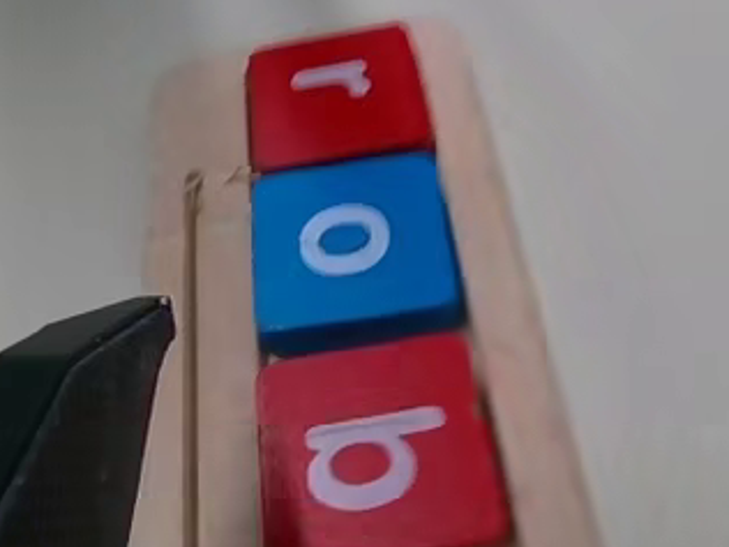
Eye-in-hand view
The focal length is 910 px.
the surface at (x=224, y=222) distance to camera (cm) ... 15.4
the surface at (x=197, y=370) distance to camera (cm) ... 14.0
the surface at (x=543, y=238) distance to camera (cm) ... 14.8
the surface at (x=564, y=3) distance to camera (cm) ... 17.9
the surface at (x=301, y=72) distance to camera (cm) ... 16.5
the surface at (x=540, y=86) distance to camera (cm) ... 16.7
